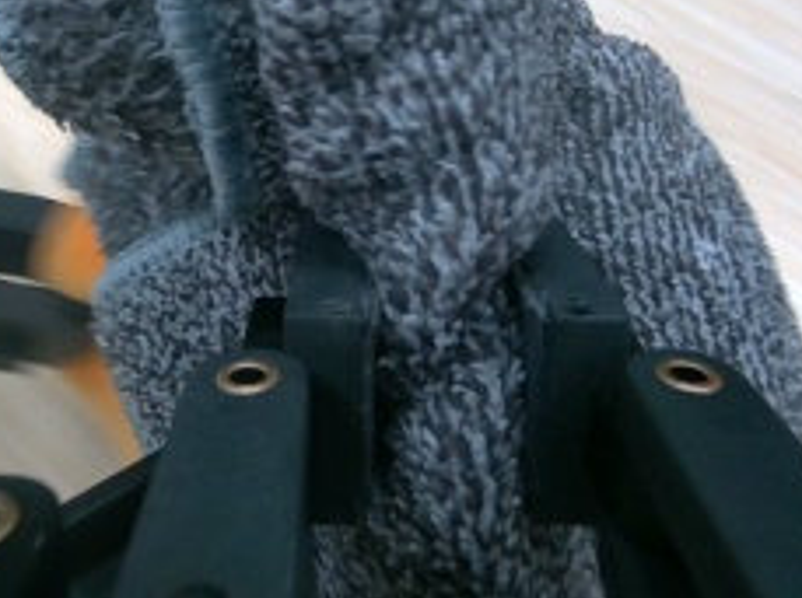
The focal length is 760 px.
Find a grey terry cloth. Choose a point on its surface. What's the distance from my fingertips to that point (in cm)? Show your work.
Where the fingertips would meet: pixel (416, 250), depth ≈ 11.2 cm
Grey terry cloth: pixel (281, 5), depth ≈ 7.0 cm
Forward = object depth − fingertip depth = 7.0 − 11.2 = -4.2 cm
Right of the fingertips ≈ -1.6 cm
Down from the fingertips ≈ -2.5 cm
Total distance = √(forward² + right² + down²) = √((-4.2)² + (-1.6)² + (-2.5)²) = 5.1 cm
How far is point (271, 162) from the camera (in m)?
0.084
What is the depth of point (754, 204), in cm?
27.6
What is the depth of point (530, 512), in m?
0.079
